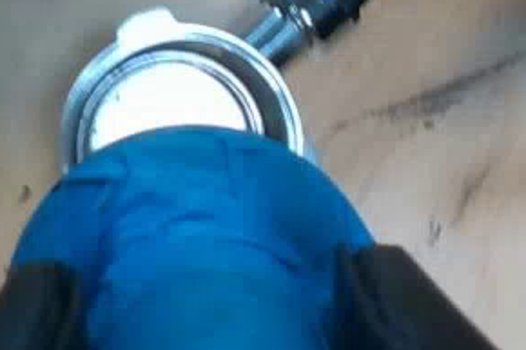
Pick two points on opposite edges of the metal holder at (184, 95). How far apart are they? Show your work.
Actual size ~ 5.3 cm
Edges: (69, 93), (281, 79)
Apparent size = sqrt((281 - 69)**2 + (93 - 79)**2) = 212 px
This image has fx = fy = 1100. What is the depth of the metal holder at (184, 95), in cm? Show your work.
Distance = focal length * actual size / apparent size = 1100 * 5.3 / 212 = 27.5 cm
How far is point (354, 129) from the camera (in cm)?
31.0
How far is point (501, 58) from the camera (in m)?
0.32
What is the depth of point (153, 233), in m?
0.13
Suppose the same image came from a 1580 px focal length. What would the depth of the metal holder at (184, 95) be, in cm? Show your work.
Distance = focal length * actual size / apparent size = 1580 * 5.3 / 212 = 39.5 cm
